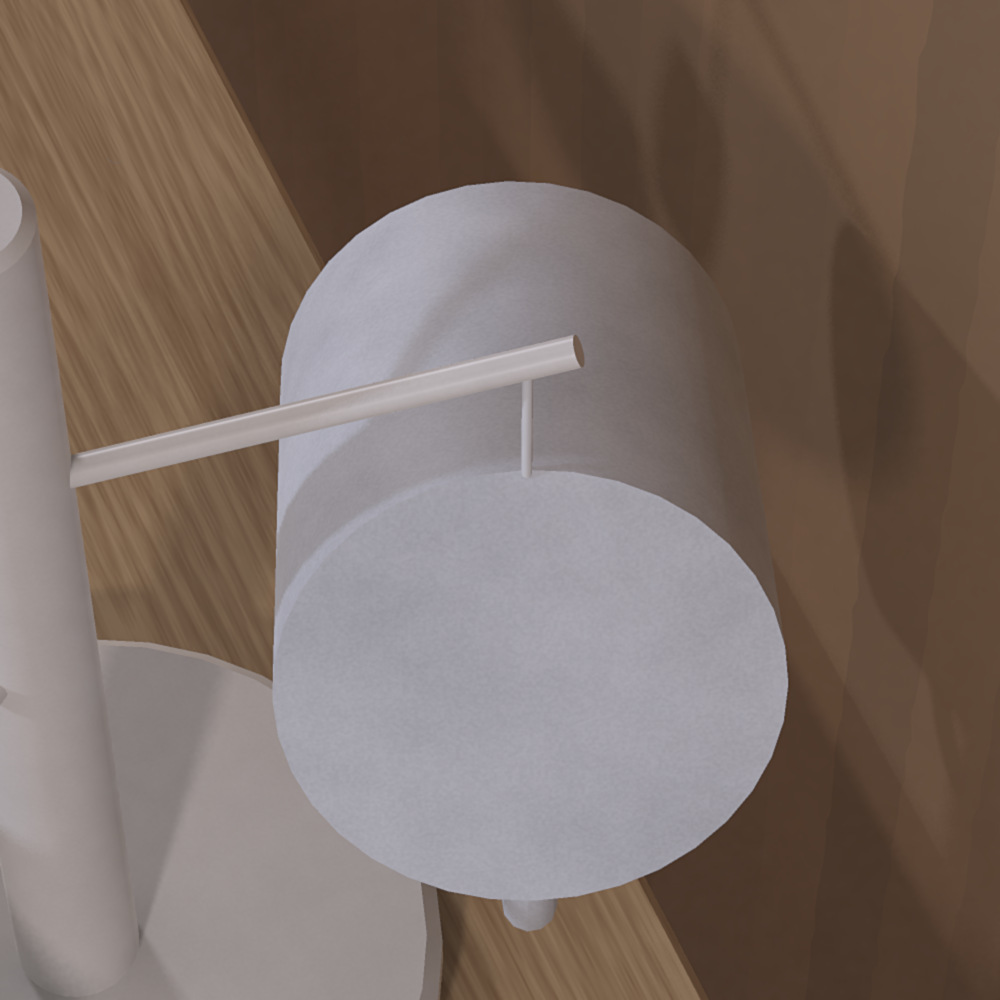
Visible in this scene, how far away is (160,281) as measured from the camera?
0.974 meters

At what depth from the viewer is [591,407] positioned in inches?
29.81

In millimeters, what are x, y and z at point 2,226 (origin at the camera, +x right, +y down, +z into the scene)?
(-74, -41, 674)

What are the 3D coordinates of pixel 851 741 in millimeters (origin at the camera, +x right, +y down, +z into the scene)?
(76, 53, 980)

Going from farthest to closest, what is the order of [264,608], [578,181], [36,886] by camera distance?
[578,181] > [264,608] > [36,886]

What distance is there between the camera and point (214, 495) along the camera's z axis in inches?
37.16

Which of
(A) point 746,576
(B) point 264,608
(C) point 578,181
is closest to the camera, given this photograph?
(A) point 746,576

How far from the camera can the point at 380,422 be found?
2.511ft

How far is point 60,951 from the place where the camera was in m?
0.849

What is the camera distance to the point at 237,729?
2.942ft

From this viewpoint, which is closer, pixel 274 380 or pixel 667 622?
pixel 667 622

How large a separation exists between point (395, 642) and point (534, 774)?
0.036 meters

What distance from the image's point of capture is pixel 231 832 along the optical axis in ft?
2.899

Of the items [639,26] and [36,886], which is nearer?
[36,886]

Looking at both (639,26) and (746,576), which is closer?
(746,576)

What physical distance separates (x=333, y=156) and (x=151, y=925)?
0.426 meters

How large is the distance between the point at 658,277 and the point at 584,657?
0.288ft

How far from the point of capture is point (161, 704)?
2.952ft

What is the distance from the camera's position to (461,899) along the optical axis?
2.925 ft

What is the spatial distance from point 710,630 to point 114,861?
13.9 cm

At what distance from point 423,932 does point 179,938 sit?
1.86 inches

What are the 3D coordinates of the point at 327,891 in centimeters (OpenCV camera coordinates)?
(-3.4, 7.6, 87.7)

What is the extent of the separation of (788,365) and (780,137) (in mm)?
64
